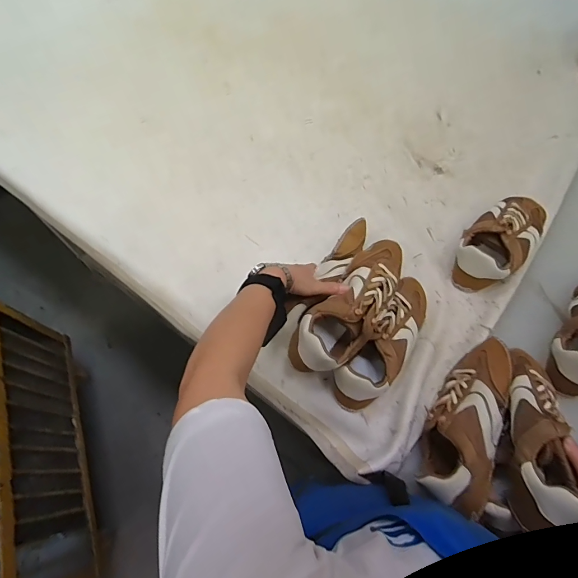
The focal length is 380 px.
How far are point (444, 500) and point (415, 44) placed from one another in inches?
39.79

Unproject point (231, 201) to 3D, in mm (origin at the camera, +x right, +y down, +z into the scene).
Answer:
(-114, -173, 759)

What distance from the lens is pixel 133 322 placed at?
1524 mm

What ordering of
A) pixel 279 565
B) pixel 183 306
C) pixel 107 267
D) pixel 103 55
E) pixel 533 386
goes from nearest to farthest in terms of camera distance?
pixel 279 565 < pixel 533 386 < pixel 183 306 < pixel 107 267 < pixel 103 55

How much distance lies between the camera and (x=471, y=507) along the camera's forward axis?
0.477 m

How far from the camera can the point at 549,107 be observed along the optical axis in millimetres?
872

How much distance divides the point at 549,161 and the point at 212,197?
0.701 meters

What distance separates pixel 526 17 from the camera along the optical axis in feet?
3.362

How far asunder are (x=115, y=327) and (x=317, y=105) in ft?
3.694

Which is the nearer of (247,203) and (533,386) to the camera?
(533,386)

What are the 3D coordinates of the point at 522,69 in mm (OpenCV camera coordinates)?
(571, -538, 936)

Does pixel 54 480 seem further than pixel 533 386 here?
Yes

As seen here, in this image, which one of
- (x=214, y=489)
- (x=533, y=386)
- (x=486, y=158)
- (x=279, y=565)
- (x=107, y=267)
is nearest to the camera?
(x=279, y=565)

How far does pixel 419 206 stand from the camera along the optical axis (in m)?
0.756

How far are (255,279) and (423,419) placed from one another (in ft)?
1.091

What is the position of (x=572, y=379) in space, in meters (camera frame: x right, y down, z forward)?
(0.422, 0.135, 0.569)

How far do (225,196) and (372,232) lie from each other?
297mm

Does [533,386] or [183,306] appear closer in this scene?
[533,386]

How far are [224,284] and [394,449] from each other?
37.9 centimetres

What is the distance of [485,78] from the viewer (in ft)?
2.948

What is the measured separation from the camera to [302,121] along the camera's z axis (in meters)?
0.862

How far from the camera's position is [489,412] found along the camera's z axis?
0.505 metres

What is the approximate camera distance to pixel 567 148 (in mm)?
811
